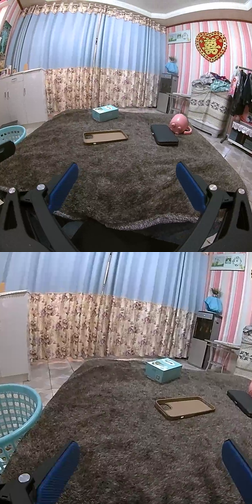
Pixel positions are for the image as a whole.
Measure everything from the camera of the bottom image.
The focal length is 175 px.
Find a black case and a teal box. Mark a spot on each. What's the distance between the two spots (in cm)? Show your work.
Black case: at (247, 404), depth ≈ 48.1 cm
Teal box: at (163, 370), depth ≈ 52.9 cm
Gap in the image plane ≈ 28.2 cm
Depth gap = 52.9 - 48.1 = 4.8 cm
Distance = sqrt(gap in the image plane^2 + depth gap^2) = sqrt(28.2^2 + 4.8^2) = 28.6 cm
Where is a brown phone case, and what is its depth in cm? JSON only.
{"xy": [185, 407], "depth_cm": 43.1}
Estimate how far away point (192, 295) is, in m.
2.834
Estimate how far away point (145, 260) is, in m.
2.139
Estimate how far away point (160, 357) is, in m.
3.136
